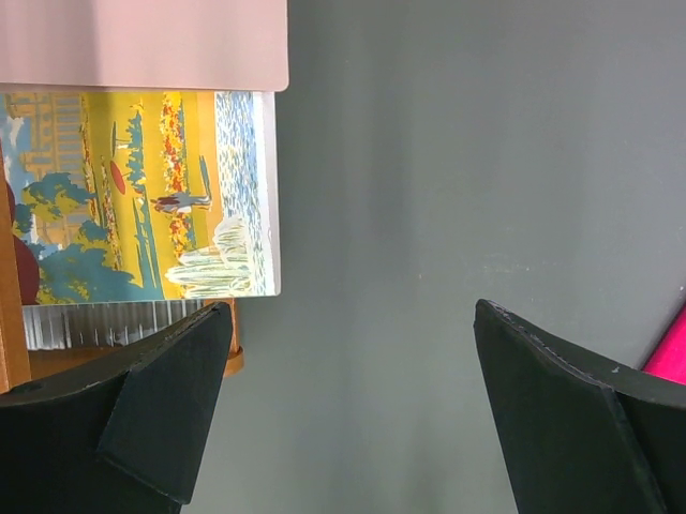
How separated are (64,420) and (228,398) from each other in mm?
254

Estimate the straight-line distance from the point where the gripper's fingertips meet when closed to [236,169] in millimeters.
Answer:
126

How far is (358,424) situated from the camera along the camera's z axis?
311 millimetres

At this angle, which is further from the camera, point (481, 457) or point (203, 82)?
point (481, 457)

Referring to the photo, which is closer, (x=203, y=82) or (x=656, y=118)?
(x=203, y=82)

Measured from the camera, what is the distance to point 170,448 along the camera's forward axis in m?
0.101

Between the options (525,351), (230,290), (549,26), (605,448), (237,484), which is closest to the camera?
(605,448)

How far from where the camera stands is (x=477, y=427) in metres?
0.316

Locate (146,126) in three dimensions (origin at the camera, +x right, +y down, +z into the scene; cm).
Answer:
(-11.2, -7.2, 23.0)

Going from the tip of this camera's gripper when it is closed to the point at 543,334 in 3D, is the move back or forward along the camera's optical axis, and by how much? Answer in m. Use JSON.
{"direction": "back", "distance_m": 0.041}

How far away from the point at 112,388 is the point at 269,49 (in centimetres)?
20.2

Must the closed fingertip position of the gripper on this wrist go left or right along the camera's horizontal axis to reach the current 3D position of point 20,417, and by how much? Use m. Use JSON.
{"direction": "left", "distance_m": 0.046}

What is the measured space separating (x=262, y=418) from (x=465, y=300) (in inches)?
6.76

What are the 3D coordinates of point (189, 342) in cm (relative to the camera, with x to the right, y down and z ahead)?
(-4.3, 2.3, 11.2)

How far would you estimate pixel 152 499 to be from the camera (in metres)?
0.093

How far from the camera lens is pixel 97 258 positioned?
238 mm

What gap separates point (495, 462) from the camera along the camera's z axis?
321mm

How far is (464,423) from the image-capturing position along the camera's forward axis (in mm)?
315

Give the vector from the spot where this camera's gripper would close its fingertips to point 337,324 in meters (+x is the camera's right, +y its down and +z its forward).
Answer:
(-0.009, 0.029, 0.150)

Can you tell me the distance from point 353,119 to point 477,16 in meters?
0.107

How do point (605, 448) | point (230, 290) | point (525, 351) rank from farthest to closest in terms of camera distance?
point (230, 290)
point (525, 351)
point (605, 448)

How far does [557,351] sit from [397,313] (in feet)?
0.677

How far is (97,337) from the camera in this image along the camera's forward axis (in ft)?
0.932

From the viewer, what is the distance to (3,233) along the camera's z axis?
0.429 ft

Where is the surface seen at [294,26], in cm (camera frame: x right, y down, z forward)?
(-3.5, -15.1, 27.1)

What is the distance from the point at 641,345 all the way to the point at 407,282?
187 mm
